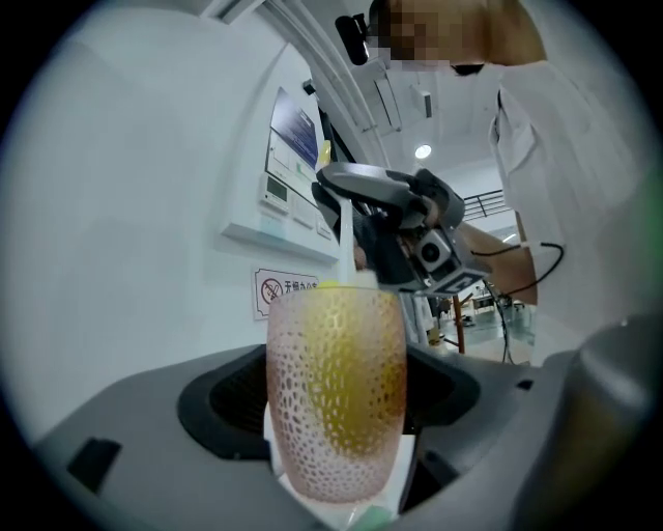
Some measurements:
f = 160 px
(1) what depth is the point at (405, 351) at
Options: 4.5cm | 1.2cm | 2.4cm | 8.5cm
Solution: 8.5cm
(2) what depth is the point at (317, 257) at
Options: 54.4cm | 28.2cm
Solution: 54.4cm
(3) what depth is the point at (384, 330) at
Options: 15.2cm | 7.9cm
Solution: 7.9cm
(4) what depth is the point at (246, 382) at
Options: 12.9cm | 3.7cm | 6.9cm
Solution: 6.9cm
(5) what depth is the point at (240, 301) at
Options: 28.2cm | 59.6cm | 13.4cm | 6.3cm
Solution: 28.2cm
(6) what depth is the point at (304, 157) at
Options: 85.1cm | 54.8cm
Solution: 54.8cm
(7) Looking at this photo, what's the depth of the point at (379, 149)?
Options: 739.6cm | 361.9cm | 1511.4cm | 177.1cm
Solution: 361.9cm
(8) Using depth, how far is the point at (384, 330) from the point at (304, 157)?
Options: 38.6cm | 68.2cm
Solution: 68.2cm
